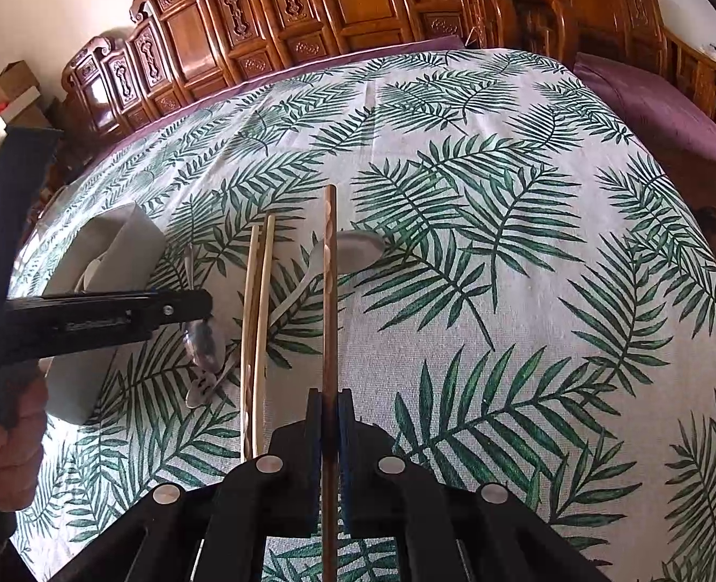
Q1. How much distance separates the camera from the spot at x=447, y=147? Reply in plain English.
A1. Roughly 26.4 centimeters from the viewpoint.

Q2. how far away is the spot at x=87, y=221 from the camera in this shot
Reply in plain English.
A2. Close to 27.1 centimeters.

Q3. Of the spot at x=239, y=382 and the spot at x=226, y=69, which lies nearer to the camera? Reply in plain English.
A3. The spot at x=239, y=382 sits closer.

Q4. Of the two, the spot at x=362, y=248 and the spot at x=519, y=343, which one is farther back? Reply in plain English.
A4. Farther: the spot at x=362, y=248

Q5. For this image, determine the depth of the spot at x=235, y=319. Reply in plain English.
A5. 20.5 centimeters from the camera.

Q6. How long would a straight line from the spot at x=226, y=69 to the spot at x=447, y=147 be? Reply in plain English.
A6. ~122.6 centimeters

